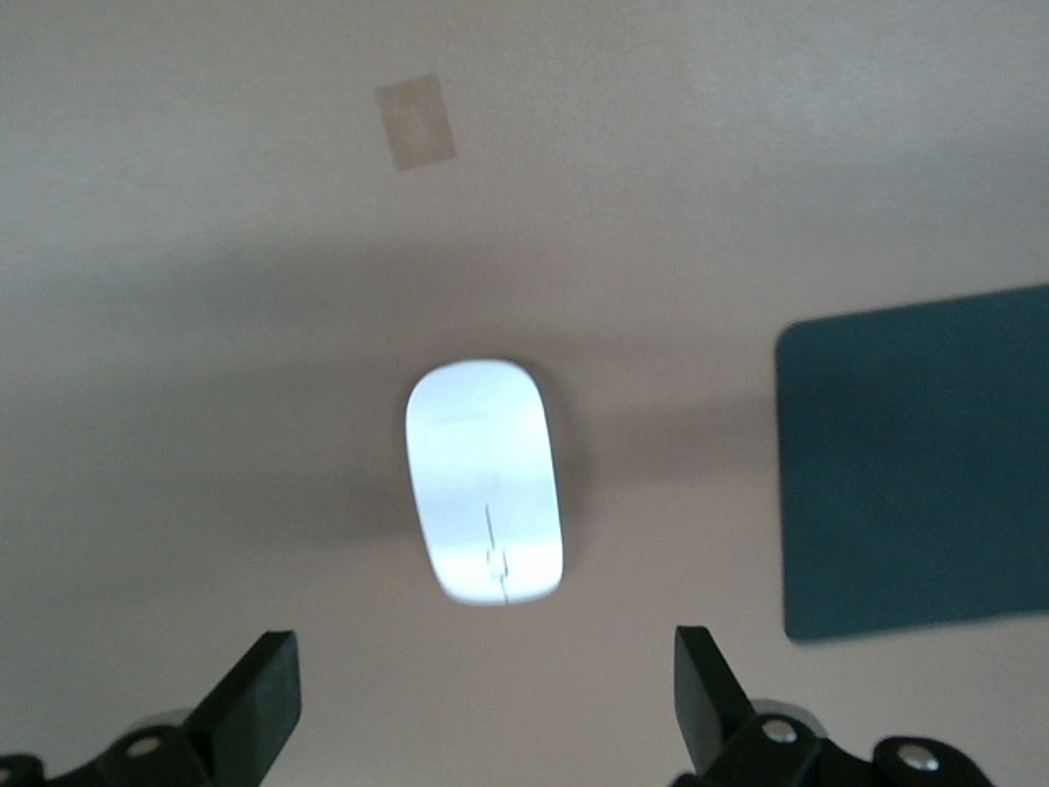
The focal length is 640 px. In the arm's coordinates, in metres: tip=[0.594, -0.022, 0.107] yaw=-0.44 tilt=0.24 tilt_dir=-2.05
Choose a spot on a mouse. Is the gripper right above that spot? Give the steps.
Mouse: at (476, 417)
Going straight down, the gripper lands at: (506, 468)
Offset right in the image ≈ -0.012 m
Offset up in the image ≈ 0.022 m
Image right, in the arm's axes = (cos(yaw), sin(yaw)) = (cos(-0.44), sin(-0.44)) = (0.905, -0.426)
Image up, in the arm's axes = (-sin(yaw), cos(yaw)) = (0.426, 0.905)
Move = offset right * image right + offset up * image up = -0.012 * (0.905, -0.426) + 0.022 * (0.426, 0.905) = (-0.001, 0.025) m
New position = tip + move = (0.594, -0.022) + (-0.001, 0.025) = (0.593, 0.003) m
Length of the move = sqrt((-0.001)^2 + 0.025^2) = 0.025 m
Lined up (within 0.02 m)? 0.025 >= 0.02, so no
